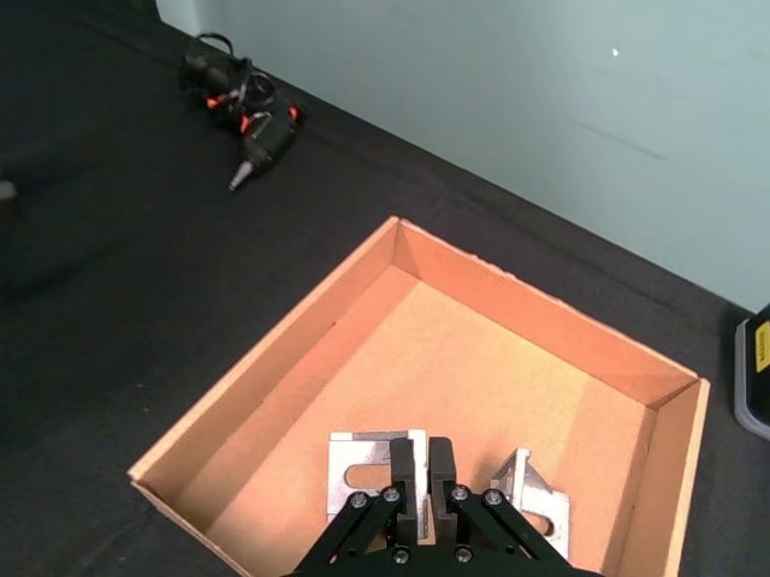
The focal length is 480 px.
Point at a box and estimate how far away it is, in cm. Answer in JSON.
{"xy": [418, 335], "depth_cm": 29.1}
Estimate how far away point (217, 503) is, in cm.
21.6
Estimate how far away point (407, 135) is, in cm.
77.5
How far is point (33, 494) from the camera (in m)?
0.209
